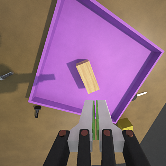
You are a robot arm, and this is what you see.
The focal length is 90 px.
Q: The key seen at <138, 94> is how far from the camera, in centimeters? Answer in JSON.
A: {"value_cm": 23.8}
Q: How far is the tray seen at <105, 54> to the bolt seen at <37, 108>, in centimeters? Answer in JSON.
A: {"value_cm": 20.5}
Q: the depth at the block seen at <87, 76>, in centimeters? Answer in JSON.
A: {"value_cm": 17.4}
Q: How far away from the viewer does the bolt seen at <37, 108> sit, in centimeters? Answer in JSON.
A: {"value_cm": 21.9}
Q: How much further away from here is the cube seen at <124, 124> than the tray seen at <105, 54>, in centimeters? Answer in JSON.
A: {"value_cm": 6.0}
Q: Roughly how far is the block seen at <87, 76> from the key seen at <138, 94> in the actual scene, in centimeters? Answer in JSON.
A: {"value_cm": 17.4}
Q: Is the spot at pixel <164, 93> further away from the camera than the spot at pixel <100, 28>? Answer in JSON.
A: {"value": true}
Q: Using depth, how far is the spot at pixel <164, 93> from the cube seen at <124, 124>, in centimeters? Answer in JSON.
A: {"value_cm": 16.3}
